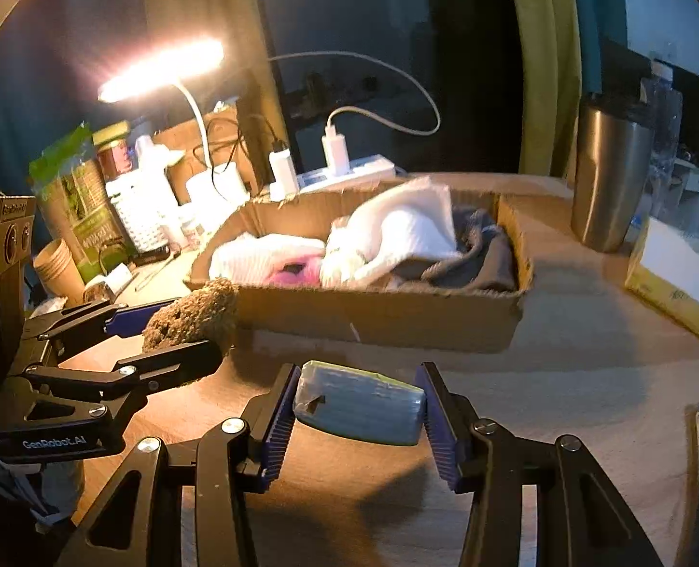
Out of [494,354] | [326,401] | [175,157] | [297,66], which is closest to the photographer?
[326,401]

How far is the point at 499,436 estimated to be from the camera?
64 millimetres

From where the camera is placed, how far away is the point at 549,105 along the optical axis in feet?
1.839

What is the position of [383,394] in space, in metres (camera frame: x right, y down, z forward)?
(0.011, 0.035, 0.090)

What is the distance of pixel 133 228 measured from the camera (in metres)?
0.374

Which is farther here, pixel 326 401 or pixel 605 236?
pixel 605 236

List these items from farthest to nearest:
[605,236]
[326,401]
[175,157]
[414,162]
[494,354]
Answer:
[414,162] > [175,157] > [605,236] > [494,354] > [326,401]

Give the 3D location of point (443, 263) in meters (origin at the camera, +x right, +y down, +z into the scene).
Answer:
(0.060, -0.013, 0.183)

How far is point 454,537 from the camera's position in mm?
106

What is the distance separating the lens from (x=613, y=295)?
19.2cm

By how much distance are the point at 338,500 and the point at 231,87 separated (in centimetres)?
60.8

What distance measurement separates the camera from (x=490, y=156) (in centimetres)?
76.4

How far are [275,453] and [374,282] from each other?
0.531 feet

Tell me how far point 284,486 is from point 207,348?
0.322ft

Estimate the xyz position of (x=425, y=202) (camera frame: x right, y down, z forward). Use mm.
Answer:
(56, -61, 212)

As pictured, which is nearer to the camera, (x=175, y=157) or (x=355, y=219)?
(x=355, y=219)

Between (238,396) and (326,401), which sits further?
(238,396)

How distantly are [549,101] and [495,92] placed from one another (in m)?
0.161

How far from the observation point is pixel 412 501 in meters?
0.129

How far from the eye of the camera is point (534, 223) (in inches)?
11.53

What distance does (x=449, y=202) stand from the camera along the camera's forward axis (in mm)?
200

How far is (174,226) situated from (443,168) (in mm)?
719

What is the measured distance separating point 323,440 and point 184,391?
132mm
